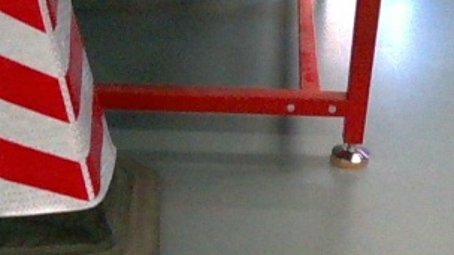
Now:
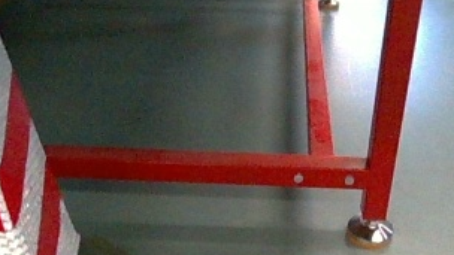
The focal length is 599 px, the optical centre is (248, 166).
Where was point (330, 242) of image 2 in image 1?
[317, 163]
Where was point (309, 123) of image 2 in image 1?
[301, 69]
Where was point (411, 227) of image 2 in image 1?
[385, 154]
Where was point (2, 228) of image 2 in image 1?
[67, 120]
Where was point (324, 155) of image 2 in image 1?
[312, 90]
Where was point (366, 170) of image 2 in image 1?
[346, 101]
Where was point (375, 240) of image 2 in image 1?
[354, 161]
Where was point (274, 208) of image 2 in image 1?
[270, 139]
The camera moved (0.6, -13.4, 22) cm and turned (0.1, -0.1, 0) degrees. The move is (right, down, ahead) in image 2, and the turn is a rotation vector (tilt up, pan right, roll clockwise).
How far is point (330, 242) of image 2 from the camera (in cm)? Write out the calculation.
Match in image 1: (317, 163)
Lens distortion: small
Corrected for the turn = (317, 163) rotated by (-0.1, 0.1, 0) degrees = (318, 164)
Parallax in y = 164 - 242 = -78 px
Pixels from centre = 164 - 166 = -2 px
Depth = (focal length * move down - pixels from centre * move ahead) / parallax = (599 * (-13.4) - (-2) * 22) / (-78) = (-8026.6 - (-44)) / (-78) = -7982.6 / (-78) = 102.3 cm
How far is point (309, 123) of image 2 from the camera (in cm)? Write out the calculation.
Match in image 1: (301, 69)
Lens distortion: small
Corrected for the turn = (301, 69) rotated by (-0.1, 0.1, 0) degrees = (302, 70)
Parallax in y = 70 - 123 = -53 px
Pixels from centre = 70 - 166 = -96 px
Depth = (focal length * move down - pixels from centre * move ahead) / parallax = (599 * (-13.4) - (-96) * 22) / (-53) = (-8026.6 - (-2112)) / (-53) = -5914.6 / (-53) = 111.6 cm
